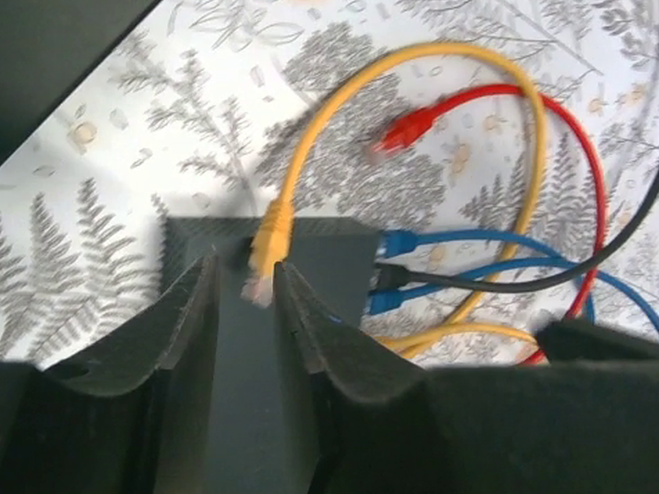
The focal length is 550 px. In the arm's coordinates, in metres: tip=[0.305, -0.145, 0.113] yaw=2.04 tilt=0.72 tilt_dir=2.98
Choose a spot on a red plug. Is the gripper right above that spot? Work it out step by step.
Red plug: at (406, 129)
Where the gripper would land: (144, 189)
Offset right in the picture ≈ 0.128 m
Offset up in the picture ≈ 0.019 m
Picture right, in the arm's axes = (cos(yaw), sin(yaw)) = (cos(2.04), sin(2.04)) = (-0.452, 0.892)
Picture up, in the arm's axes = (-sin(yaw), cos(yaw)) = (-0.892, -0.452)
Move = offset right × picture right + offset up × picture up = 0.128 × (-0.452, 0.892) + 0.019 × (-0.892, -0.452) = (-0.075, 0.106) m
Goal = tip + move = (0.305, -0.145) + (-0.075, 0.106) = (0.230, -0.039) m
Length of the move = √((-0.075)² + 0.106²) = 0.130 m
Lined up (within 0.02 m)? 0.130 ≥ 0.02, so no
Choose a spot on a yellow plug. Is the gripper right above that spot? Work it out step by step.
Yellow plug: at (267, 247)
Where the gripper would land: (144, 189)
Offset right in the picture ≈ 0.030 m
Offset up in the picture ≈ -0.012 m
Picture right, in the arm's axes = (cos(yaw), sin(yaw)) = (cos(2.04), sin(2.04)) = (-0.452, 0.892)
Picture up, in the arm's axes = (-sin(yaw), cos(yaw)) = (-0.892, -0.452)
Move = offset right × picture right + offset up × picture up = 0.030 × (-0.452, 0.892) + (-0.012) × (-0.892, -0.452) = (-0.003, 0.032) m
Goal = tip + move = (0.305, -0.145) + (-0.003, 0.032) = (0.302, -0.113) m
Length of the move = √((-0.003)² + 0.032²) = 0.032 m
Lined up (within 0.02 m)? 0.032 ≥ 0.02, so no
